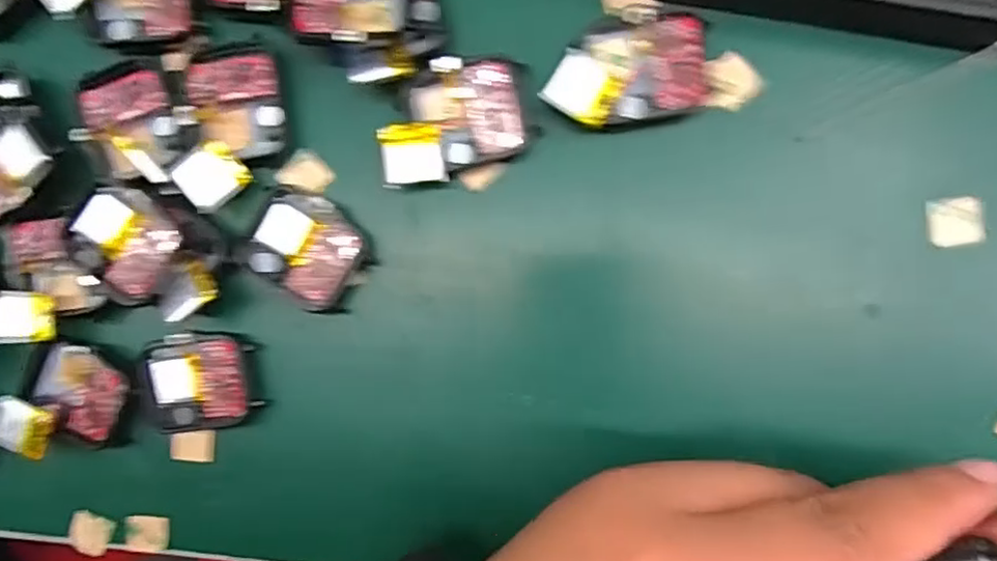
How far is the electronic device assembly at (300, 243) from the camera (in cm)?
25.6
